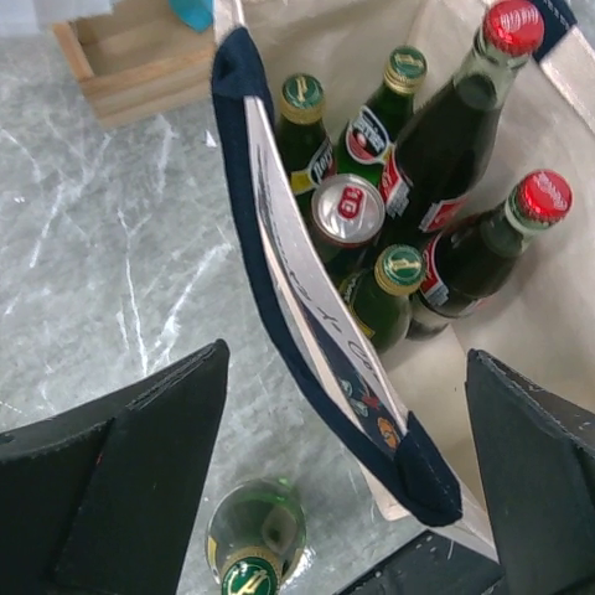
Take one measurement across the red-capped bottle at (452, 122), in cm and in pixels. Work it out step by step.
True size ≈ 4.6 cm
Edges: (426, 104), (491, 149)
Size in pixels = √((491 - 426)² + (149 - 104)²) = 79 px
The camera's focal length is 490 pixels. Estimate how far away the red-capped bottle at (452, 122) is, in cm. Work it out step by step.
Depth = focal length · true size / size in pixels = 490 · 4.6 / 79 = 28.5 cm
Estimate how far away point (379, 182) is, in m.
0.35
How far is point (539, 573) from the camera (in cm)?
8.6
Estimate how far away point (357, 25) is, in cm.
31.3
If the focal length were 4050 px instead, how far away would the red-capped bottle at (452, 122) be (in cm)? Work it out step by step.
Depth = focal length · true size / size in pixels = 4050 · 4.6 / 79 = 235.8 cm
